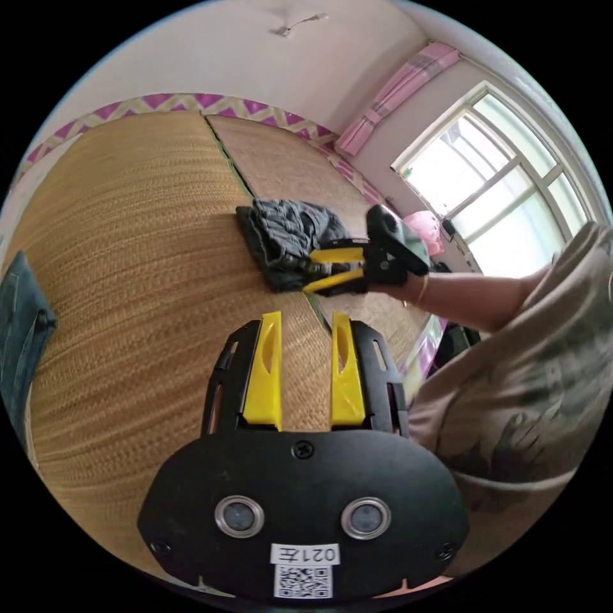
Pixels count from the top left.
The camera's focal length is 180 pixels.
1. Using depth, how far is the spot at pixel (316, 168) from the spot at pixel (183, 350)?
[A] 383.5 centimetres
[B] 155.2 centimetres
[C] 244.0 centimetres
[B] 155.2 centimetres
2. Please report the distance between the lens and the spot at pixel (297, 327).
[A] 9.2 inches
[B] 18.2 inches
[B] 18.2 inches
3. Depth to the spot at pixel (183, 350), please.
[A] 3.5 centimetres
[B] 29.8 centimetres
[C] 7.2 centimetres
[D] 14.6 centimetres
[B] 29.8 centimetres
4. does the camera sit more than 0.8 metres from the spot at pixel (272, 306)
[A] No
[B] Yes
[A] No
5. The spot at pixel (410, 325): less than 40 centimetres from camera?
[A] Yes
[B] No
[B] No
